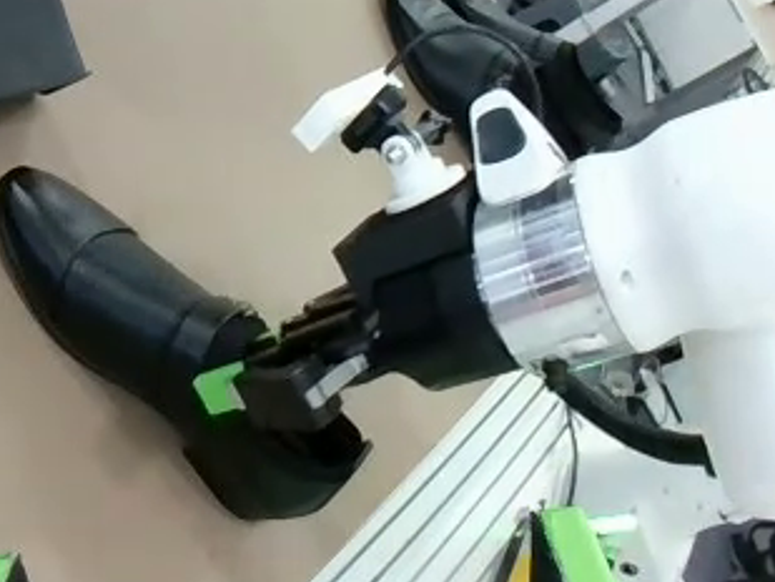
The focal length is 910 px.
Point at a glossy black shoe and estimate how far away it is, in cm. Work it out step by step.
Location: (101, 294)
Edges: (1, 179), (330, 498)
Span in the image = √((330 − 1)² + (498 − 179)²) = 458 px
Actual span ≈ 27.1 cm
Distance from the camera = focal length × actual span / span in the image = 910 × 27.1 / 458 = 53.8 cm
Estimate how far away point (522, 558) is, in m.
0.914
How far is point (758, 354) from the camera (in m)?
0.345
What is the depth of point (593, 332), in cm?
36.8
